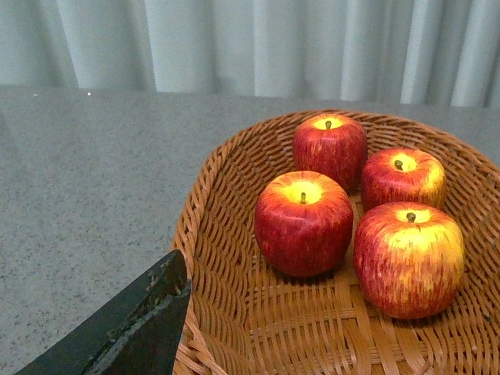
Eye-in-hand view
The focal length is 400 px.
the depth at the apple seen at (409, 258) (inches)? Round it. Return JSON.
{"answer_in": 9}
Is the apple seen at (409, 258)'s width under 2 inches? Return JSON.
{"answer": false}
